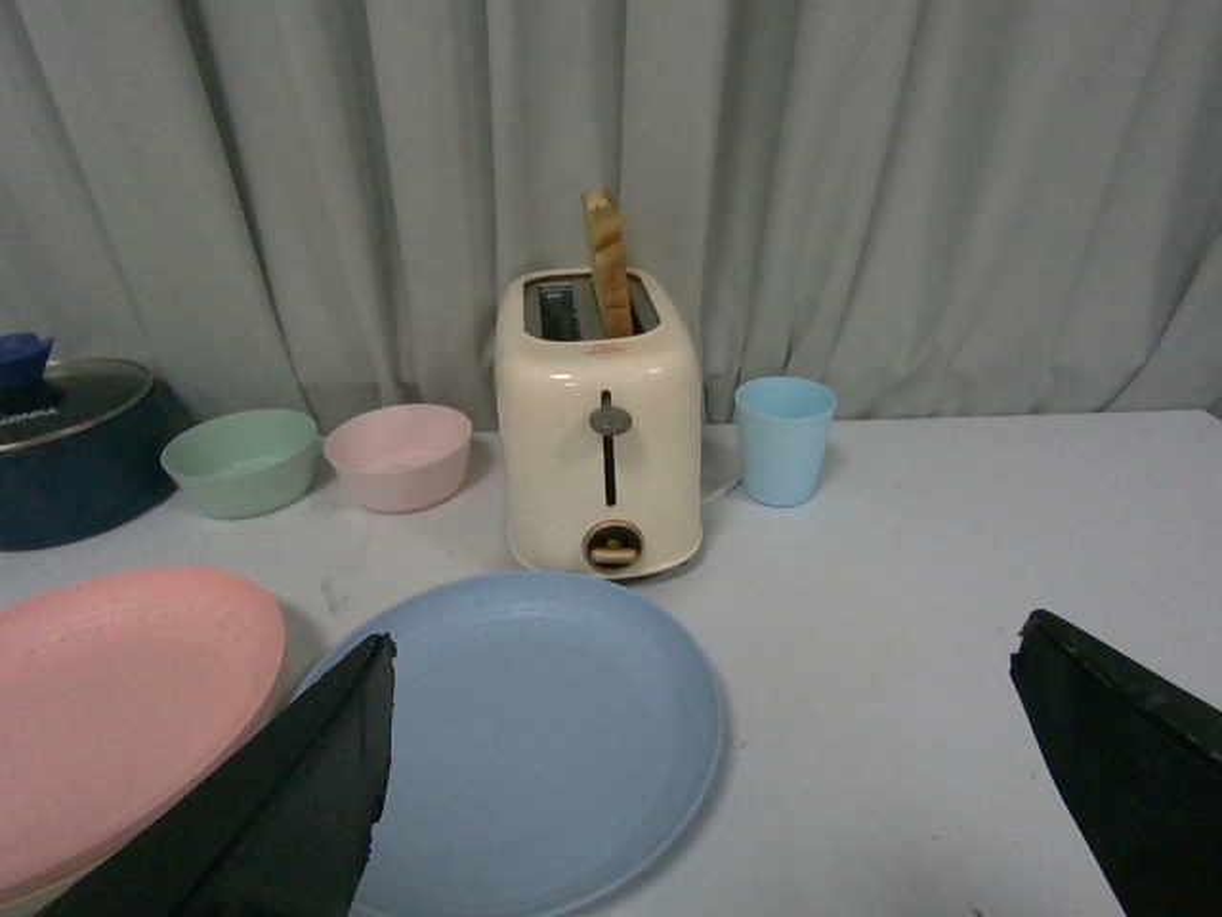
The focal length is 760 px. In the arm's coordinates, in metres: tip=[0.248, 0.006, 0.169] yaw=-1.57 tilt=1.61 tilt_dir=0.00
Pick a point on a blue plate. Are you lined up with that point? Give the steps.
Blue plate: at (514, 738)
Going straight down, the gripper lands: below the picture
Gap right in the picture ~ -0.067 m
Gap up in the picture ~ 0.212 m
Picture right, in the arm's axes = (cos(yaw), sin(yaw)) = (cos(-1.57), sin(-1.57)) = (0.001, -1.000)
Picture up, in the arm's axes = (-sin(yaw), cos(yaw)) = (1.000, 0.001)
Move = gap right * picture right + gap up * picture up = -0.067 * (0.001, -1.000) + 0.212 * (1.000, 0.001) = (0.212, 0.067) m
Target = tip + move = (0.248, 0.006) + (0.212, 0.067) = (0.460, 0.073) m
Length of the move = sqrt(0.212**2 + 0.067**2) = 0.222 m
Lined up (within 0.02 m)? 0.222 >= 0.02, so no
